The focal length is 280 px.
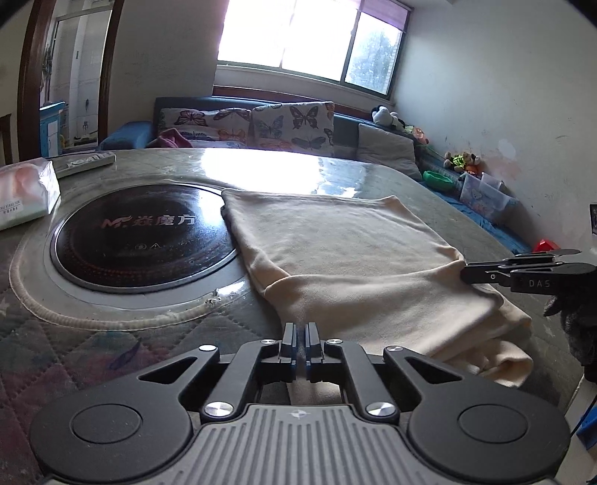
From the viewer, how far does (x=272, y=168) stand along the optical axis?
48.8 centimetres

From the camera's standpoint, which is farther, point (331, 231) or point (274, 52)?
point (274, 52)

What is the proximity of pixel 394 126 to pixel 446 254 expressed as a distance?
2285 millimetres

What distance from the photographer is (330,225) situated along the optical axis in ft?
1.07

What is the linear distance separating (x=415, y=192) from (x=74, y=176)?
67.8 centimetres

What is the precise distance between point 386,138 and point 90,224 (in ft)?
7.35

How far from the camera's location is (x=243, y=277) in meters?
0.23

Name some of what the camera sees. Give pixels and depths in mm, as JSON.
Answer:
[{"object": "cream garment", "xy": [346, 246], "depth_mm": 294}, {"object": "quilted table", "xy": [111, 347], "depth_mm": 140}, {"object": "round black hob", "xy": [146, 234], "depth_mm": 249}]

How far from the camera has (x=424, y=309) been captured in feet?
0.69

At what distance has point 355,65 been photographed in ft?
7.86

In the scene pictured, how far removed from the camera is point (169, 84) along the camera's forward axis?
1.44 meters

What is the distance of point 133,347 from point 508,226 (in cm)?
232.2

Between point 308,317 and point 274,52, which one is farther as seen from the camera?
point 274,52

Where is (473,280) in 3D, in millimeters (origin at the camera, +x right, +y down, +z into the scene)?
(174, 18, 237)

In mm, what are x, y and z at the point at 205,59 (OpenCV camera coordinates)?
(-646, -1394, 1434)

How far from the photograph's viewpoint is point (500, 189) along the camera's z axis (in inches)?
61.89

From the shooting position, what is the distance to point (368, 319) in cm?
18.4
